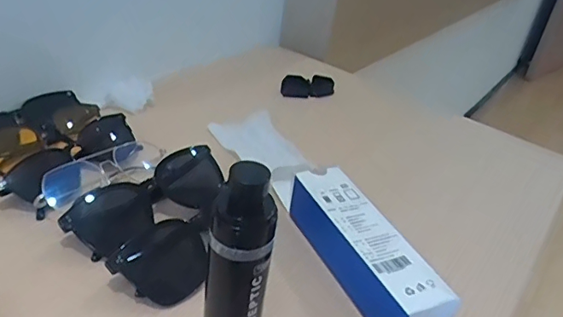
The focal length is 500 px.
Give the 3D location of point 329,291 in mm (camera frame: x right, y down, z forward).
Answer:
(37, 104, 388)

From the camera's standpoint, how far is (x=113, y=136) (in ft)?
1.855

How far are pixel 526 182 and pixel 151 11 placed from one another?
0.700 m

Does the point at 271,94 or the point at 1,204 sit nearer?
the point at 1,204

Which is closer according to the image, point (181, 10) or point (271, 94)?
point (271, 94)

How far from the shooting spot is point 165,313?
349mm

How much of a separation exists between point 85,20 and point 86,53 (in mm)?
57

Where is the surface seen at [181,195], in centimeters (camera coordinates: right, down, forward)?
(-8.7, 3.2, 43.2)

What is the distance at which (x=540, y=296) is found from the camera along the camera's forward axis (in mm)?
1540

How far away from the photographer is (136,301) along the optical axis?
35.4cm

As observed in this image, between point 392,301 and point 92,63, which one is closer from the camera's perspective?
point 392,301

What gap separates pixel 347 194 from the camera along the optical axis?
1.372ft

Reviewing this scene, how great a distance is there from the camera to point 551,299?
1535mm

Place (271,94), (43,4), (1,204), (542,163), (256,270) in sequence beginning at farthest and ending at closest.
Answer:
1. (43,4)
2. (542,163)
3. (271,94)
4. (1,204)
5. (256,270)

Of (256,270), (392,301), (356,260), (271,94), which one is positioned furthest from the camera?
(271,94)

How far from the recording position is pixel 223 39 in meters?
0.820

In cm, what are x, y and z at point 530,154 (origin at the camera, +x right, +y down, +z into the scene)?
(36.4, -0.6, 73.3)

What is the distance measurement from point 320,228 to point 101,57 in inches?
25.50

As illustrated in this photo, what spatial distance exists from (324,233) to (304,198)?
38 mm

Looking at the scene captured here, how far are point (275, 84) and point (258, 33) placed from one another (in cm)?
18.4

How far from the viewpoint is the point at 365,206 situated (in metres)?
0.407

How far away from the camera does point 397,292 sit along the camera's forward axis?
33.0cm

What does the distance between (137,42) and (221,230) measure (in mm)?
691
